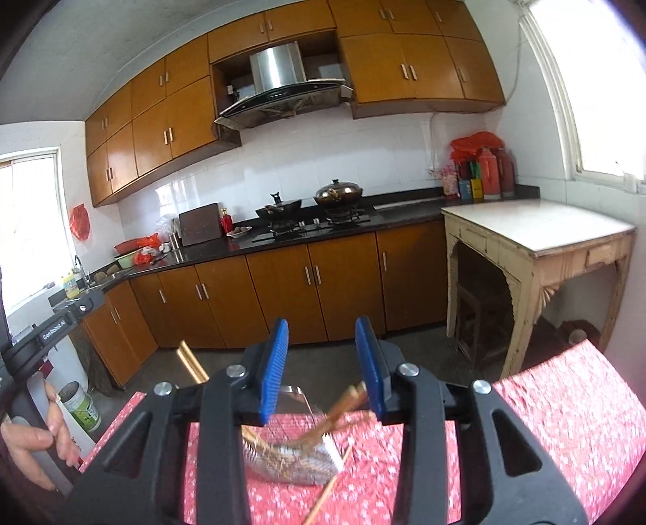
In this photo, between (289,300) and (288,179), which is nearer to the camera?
(289,300)

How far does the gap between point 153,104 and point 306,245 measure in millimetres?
1595

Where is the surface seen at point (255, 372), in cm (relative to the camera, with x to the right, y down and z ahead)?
(-2.3, 3.8, 8.0)

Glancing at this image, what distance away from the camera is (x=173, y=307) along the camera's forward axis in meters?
1.515

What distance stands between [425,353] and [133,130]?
8.389 feet

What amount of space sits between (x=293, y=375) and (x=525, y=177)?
76.33 inches

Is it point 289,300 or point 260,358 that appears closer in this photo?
point 260,358

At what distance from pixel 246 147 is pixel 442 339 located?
1882 mm

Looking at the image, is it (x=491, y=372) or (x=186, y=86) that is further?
(x=186, y=86)

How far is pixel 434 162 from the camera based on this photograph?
62.50 inches

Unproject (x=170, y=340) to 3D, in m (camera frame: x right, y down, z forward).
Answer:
(-1.200, 0.609, 1.642)

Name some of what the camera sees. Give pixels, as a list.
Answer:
- holder (291,460)
- cream side table (537,230)

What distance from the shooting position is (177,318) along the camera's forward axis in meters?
1.548

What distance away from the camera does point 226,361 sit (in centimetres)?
151.7

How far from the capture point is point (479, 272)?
3.662 feet

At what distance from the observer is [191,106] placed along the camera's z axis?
124.1 centimetres

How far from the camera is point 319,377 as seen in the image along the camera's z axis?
1.255 m

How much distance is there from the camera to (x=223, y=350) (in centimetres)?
164.3
